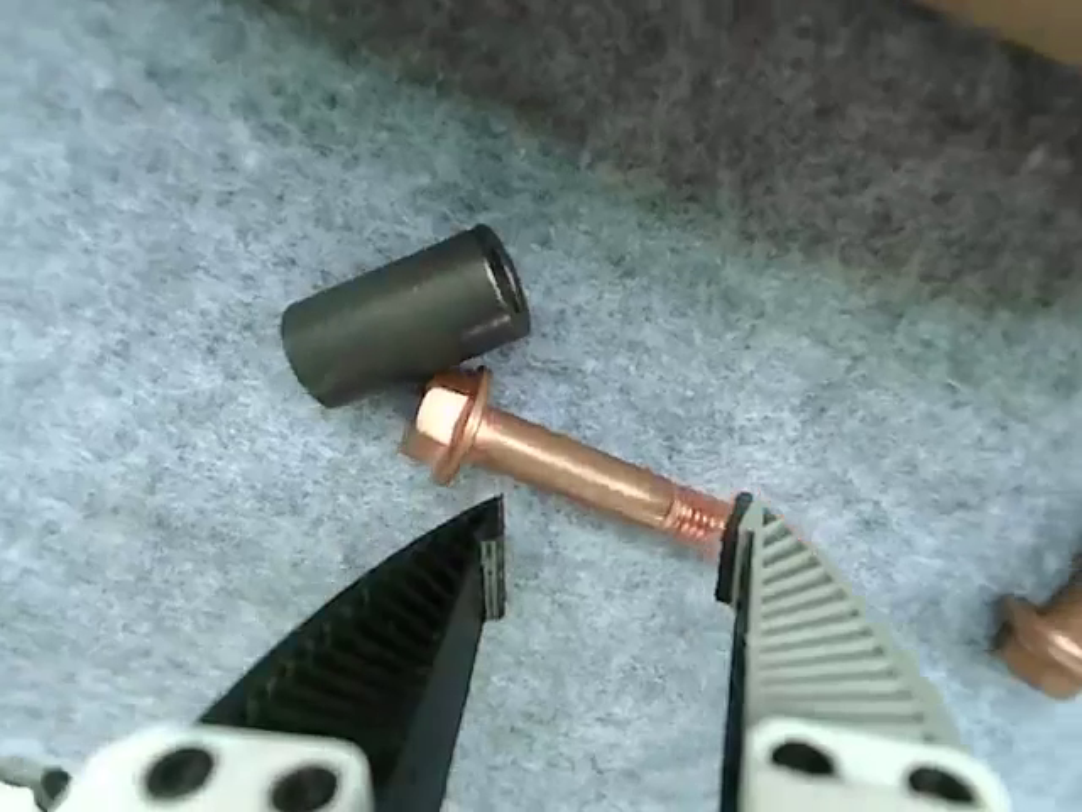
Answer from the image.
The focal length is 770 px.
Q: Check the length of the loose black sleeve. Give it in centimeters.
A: 3.7
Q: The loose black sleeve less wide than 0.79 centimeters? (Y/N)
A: N.
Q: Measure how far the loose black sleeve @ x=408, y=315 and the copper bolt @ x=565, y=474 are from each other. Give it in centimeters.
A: 3.7
